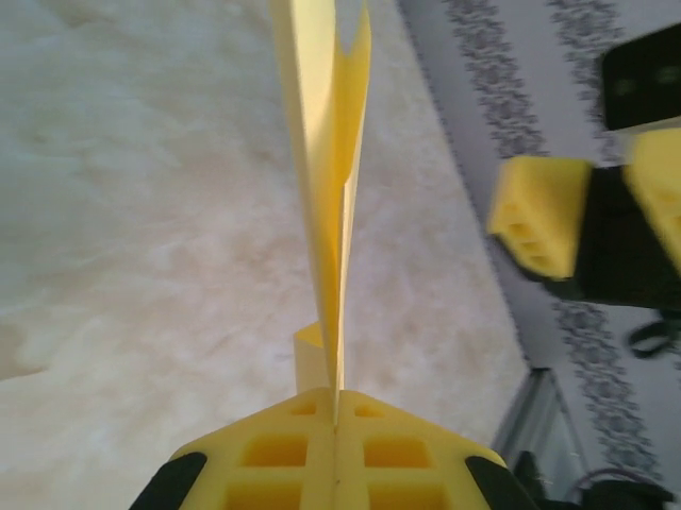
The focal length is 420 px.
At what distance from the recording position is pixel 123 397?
0.670 ft

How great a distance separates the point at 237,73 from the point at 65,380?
24.5cm

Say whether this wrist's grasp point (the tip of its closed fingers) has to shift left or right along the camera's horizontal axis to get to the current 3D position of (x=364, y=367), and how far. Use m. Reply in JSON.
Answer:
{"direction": "right", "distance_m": 0.025}

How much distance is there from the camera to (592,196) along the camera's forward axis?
0.157 meters

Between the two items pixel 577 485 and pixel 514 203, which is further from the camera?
pixel 577 485

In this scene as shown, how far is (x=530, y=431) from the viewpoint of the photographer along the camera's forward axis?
562 millimetres

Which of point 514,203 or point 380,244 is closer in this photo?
point 514,203

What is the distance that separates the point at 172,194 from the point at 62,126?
6.5 centimetres

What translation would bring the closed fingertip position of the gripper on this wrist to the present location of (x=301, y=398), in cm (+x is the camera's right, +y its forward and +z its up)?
(-0.7, -1.1, 0.6)

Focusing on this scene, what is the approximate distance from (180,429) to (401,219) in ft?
1.028

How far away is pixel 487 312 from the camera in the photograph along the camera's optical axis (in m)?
0.570

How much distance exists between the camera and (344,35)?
0.460 m

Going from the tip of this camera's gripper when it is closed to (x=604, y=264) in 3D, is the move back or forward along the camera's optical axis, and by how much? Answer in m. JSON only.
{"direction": "forward", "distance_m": 0.072}

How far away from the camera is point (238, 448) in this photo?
0.066 meters

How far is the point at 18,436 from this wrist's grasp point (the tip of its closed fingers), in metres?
0.157

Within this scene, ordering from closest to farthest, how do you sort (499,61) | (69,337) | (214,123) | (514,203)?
(514,203) < (69,337) < (214,123) < (499,61)

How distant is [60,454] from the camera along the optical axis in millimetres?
180

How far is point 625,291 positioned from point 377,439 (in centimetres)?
14.5

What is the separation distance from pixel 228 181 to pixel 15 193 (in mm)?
124

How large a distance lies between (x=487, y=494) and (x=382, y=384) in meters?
0.313

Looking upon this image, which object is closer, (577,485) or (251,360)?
(251,360)

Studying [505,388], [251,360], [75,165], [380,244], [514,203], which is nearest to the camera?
[514,203]

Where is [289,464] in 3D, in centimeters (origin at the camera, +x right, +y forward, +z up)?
(-0.8, 7.2, -3.6)

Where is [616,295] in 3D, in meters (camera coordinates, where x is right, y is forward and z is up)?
(0.115, 0.168, -0.015)

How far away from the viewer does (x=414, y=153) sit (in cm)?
52.4

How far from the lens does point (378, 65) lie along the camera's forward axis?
51.2cm

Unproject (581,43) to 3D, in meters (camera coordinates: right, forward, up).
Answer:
(0.321, 0.537, 0.280)
